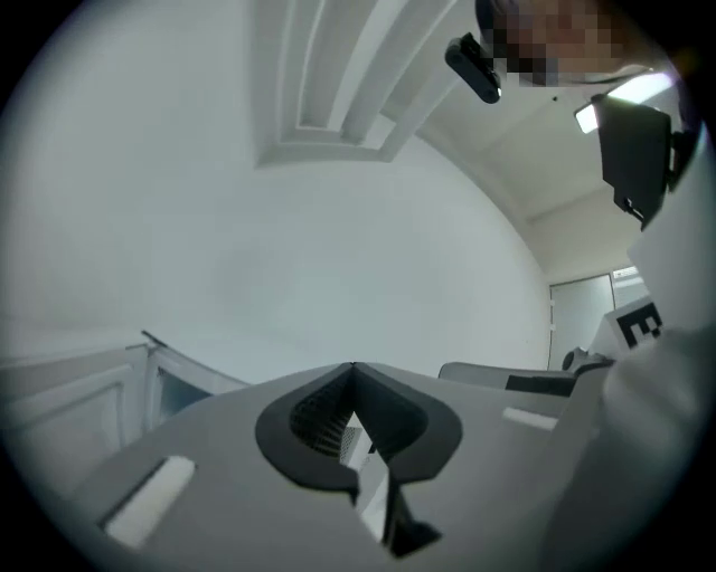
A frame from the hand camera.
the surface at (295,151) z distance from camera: 24.4 inches
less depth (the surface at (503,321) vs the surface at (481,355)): the surface at (481,355)
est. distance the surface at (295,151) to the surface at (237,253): 20.9 inches
